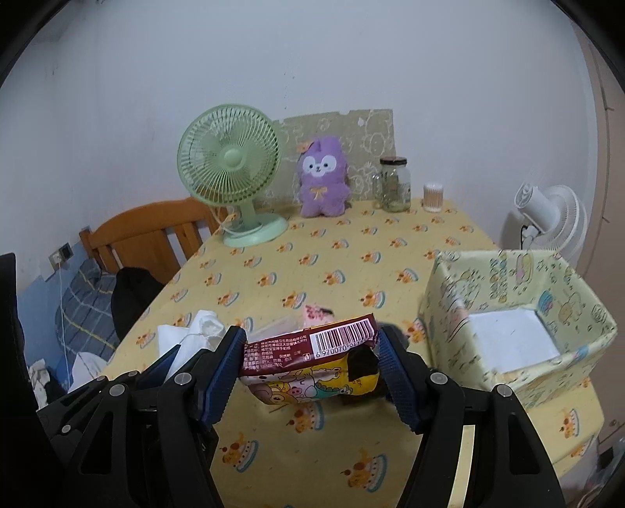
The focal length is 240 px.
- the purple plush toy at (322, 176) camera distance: 58.5 centimetres
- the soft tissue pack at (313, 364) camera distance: 10.4 centimetres
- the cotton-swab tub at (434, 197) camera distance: 55.3 centimetres
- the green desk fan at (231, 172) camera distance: 42.1 centimetres
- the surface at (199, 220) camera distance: 78.6 centimetres
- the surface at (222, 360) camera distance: 8.7 centimetres
